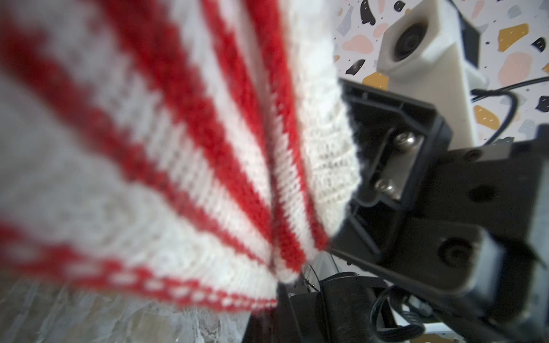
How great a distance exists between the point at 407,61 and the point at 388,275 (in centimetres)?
10.9

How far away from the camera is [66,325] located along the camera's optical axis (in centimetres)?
12.6

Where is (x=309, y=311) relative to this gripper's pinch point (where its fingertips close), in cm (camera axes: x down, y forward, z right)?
(11.4, 16.4, 5.3)

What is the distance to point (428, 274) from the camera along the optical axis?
0.06 m

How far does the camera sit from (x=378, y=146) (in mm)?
78

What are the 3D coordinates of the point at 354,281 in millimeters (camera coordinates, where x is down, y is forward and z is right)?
(115, 234, 102)

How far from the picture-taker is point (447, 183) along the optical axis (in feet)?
0.23

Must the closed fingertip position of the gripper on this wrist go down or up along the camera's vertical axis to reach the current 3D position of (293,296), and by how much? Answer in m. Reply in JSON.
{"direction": "down", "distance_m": 0.109}

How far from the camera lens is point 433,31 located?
0.10m

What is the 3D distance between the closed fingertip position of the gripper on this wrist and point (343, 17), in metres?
0.62

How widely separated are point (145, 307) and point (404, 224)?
0.660 ft

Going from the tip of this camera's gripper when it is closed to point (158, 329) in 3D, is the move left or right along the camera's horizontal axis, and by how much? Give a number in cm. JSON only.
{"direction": "left", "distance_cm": 9.6}

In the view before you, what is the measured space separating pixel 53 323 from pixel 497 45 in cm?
78.5

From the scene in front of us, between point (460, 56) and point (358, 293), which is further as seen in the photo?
point (358, 293)

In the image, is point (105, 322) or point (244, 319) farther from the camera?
point (244, 319)

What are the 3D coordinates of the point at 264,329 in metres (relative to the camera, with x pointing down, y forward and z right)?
(0.049, 0.068, -0.002)

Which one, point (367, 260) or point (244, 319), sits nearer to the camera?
point (367, 260)

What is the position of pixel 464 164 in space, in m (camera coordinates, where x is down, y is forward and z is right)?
(-0.005, 0.068, 0.069)

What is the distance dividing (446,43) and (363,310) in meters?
0.23

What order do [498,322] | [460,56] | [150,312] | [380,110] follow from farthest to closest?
1. [150,312]
2. [460,56]
3. [380,110]
4. [498,322]

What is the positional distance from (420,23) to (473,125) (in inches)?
2.32

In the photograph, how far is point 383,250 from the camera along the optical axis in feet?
0.21

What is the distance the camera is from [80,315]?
0.13 m

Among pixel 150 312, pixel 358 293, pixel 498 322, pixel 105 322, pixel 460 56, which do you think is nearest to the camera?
pixel 498 322

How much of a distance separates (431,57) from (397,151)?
0.215ft

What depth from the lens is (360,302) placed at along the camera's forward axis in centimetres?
22.1

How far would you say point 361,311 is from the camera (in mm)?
216
